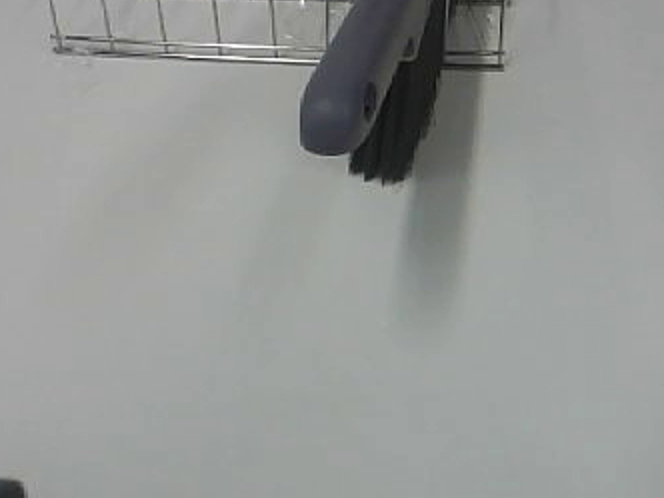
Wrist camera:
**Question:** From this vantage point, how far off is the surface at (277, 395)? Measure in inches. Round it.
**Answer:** 18

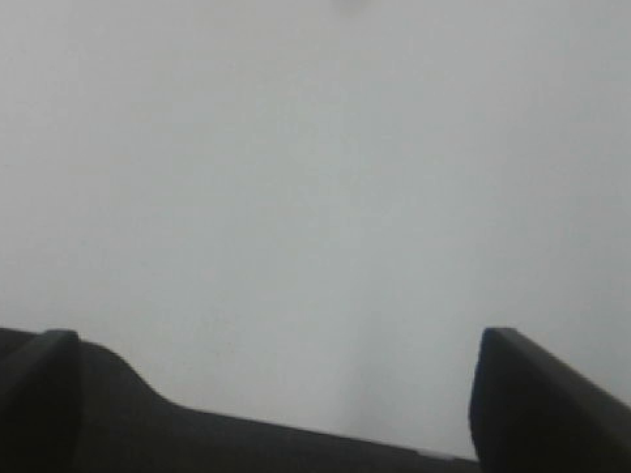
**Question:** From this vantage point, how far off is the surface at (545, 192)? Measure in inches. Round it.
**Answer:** 15

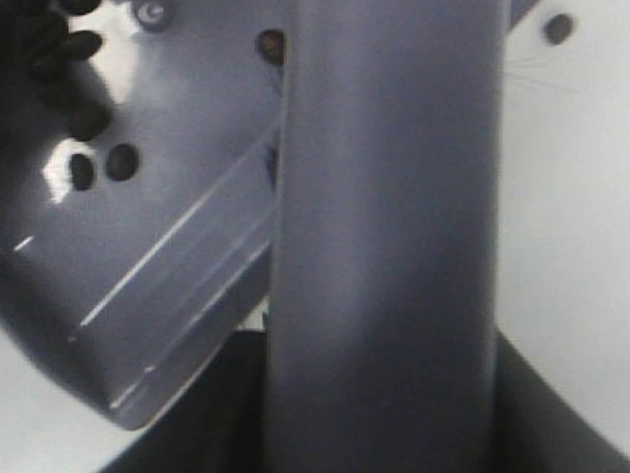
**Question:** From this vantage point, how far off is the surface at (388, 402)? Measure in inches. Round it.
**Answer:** 4

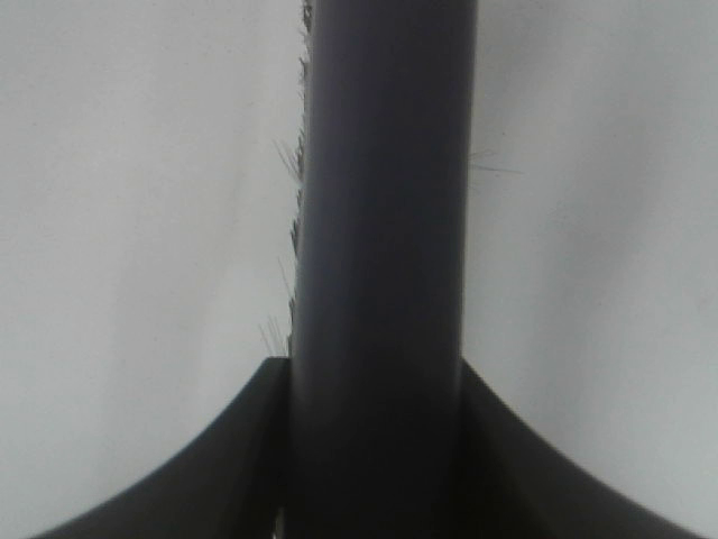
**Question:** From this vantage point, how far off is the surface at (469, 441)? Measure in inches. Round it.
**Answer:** 3

